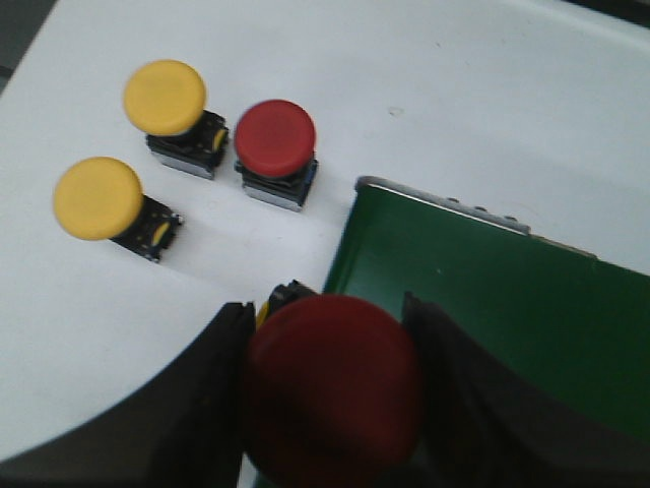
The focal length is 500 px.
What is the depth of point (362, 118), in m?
0.313
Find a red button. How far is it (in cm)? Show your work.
Position in the image: (332, 386)
Opposite edges: (239, 391), (421, 391)
Span in the image = 421 − 239 = 182 px
Physical span ≈ 3.7 cm
Depth = focal length × physical span / span in the image = 500 × 3.7 / 182 = 10.2 cm
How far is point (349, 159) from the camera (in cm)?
30.7
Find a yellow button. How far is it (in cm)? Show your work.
Position in the image: (165, 99)
Opposite edges: (123, 98), (206, 98)
Span in the image = 206 − 123 = 83 px
Physical span ≈ 3.8 cm
Depth = focal length × physical span / span in the image = 500 × 3.8 / 83 = 22.9 cm
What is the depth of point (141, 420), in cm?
7.1
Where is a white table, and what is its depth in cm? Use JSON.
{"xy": [427, 92], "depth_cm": 31.9}
